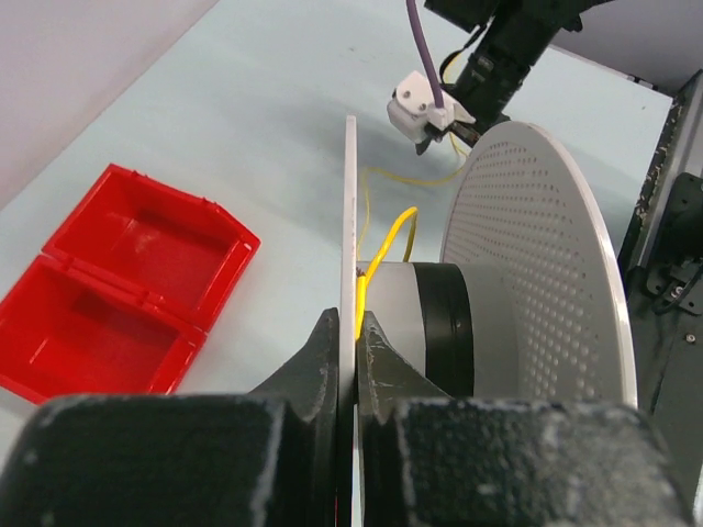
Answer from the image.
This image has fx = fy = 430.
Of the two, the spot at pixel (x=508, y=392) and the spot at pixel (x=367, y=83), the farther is the spot at pixel (x=367, y=83).
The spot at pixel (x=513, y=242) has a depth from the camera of 15.8 centimeters.
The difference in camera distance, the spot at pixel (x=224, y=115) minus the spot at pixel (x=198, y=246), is 8.1 centimeters.
